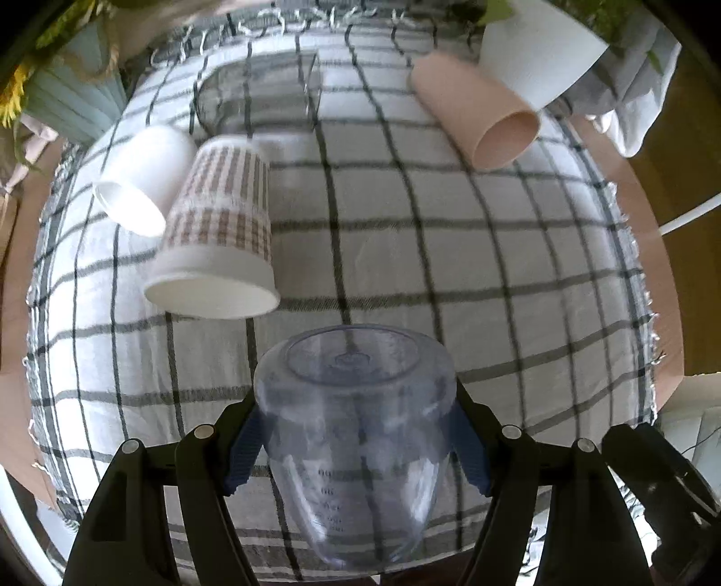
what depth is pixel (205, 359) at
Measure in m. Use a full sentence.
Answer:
The camera sees pixel (205, 359) at a depth of 0.155 metres.
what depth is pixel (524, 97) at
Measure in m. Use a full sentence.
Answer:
The camera sees pixel (524, 97) at a depth of 0.221 metres.
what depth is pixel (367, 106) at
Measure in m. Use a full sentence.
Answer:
The camera sees pixel (367, 106) at a depth of 0.203 metres.
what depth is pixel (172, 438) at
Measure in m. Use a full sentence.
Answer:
The camera sees pixel (172, 438) at a depth of 0.142 metres.
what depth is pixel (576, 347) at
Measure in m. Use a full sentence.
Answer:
The camera sees pixel (576, 347) at a depth of 0.176 metres.
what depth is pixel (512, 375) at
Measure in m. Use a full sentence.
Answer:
The camera sees pixel (512, 375) at a depth of 0.168 metres.
